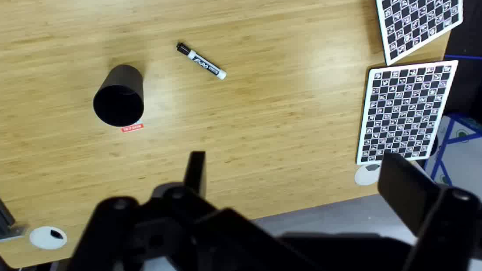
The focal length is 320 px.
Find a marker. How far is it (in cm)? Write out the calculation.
Pixel: (183, 49)
Opposite edges: (177, 45), (224, 77)
Apparent span = sqrt((224 - 177)^2 + (77 - 45)^2) = 57 px
Physical span: about 11.8 cm
Distance = focal length * physical span / apparent span = 320 * 11.8 / 57 = 66.2 cm
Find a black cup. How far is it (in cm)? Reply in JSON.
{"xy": [119, 95], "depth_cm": 65.7}
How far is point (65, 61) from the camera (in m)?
0.639
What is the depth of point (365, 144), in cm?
86.1
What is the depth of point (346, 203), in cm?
105.3
